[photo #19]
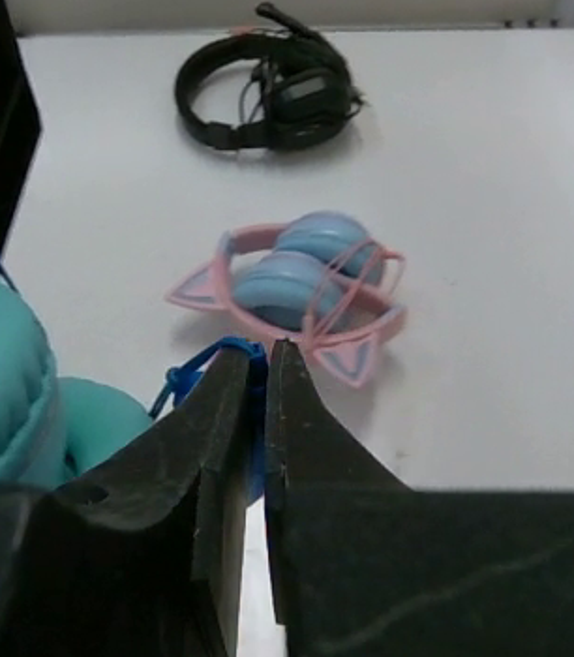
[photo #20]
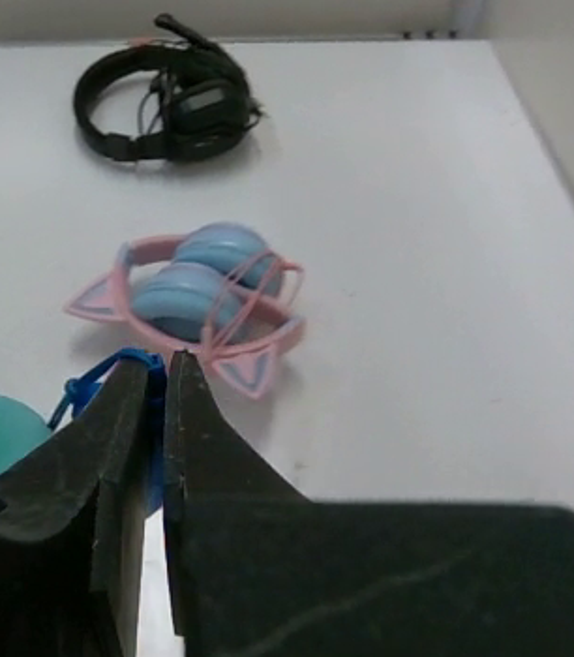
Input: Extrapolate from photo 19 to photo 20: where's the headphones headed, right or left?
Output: left
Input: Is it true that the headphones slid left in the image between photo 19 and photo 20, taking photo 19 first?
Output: yes
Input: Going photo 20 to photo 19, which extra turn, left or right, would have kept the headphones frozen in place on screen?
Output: right
